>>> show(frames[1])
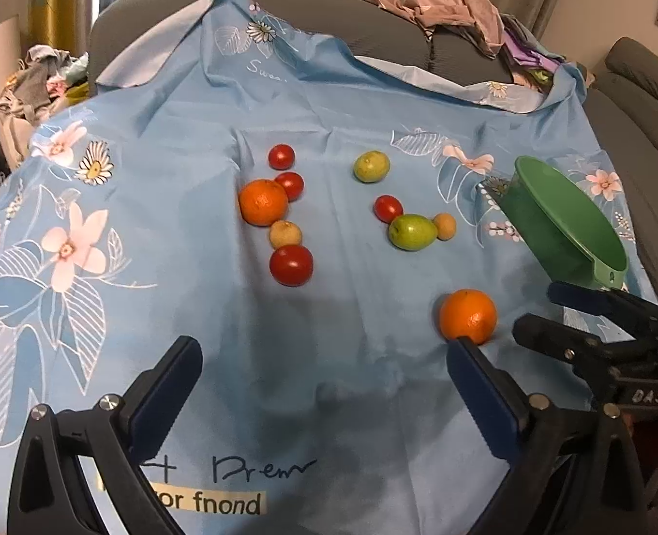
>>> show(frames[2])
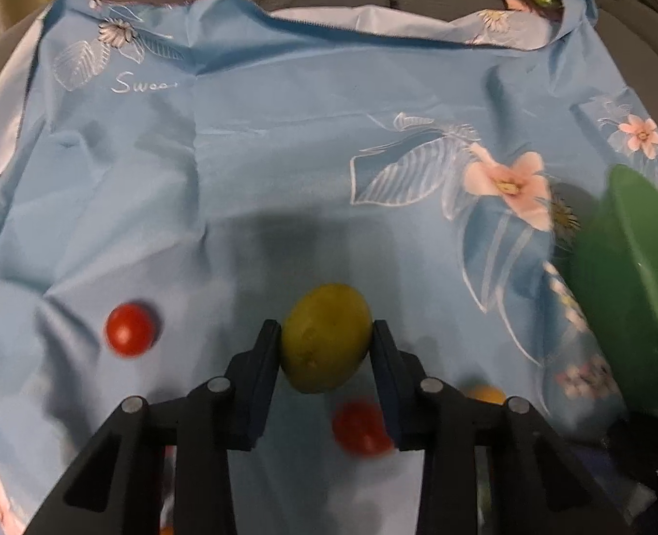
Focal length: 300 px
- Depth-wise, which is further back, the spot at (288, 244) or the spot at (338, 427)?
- the spot at (288, 244)
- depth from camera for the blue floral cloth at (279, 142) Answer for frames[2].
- about 20.3 centimetres
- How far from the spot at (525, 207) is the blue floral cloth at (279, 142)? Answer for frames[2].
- about 18.0 centimetres
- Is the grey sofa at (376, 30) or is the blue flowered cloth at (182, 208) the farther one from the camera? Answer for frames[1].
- the grey sofa
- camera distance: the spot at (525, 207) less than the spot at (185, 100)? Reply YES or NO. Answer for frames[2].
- YES
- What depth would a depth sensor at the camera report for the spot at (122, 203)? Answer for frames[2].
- about 14.5 centimetres
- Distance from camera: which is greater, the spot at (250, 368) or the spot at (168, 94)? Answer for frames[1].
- the spot at (168, 94)
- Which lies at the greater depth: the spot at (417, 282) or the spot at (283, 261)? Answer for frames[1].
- the spot at (417, 282)
